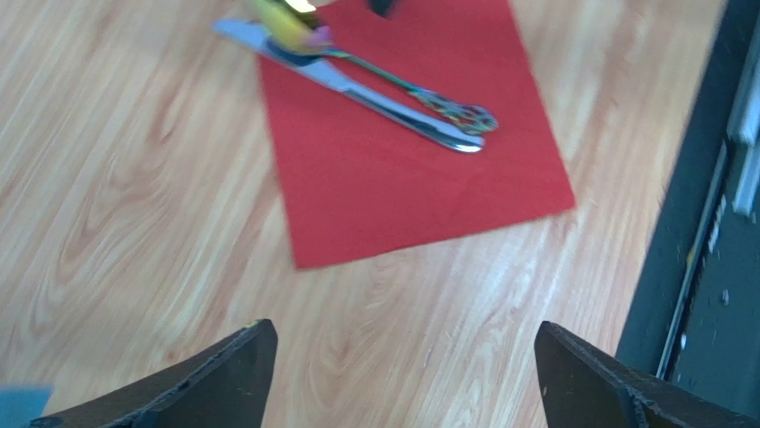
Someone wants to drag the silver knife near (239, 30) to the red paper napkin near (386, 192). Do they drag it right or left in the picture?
right
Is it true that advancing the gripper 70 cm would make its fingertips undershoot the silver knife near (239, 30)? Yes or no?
no
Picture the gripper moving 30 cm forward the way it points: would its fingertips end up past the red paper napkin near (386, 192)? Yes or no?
yes
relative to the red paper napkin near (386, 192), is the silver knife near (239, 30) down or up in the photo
up
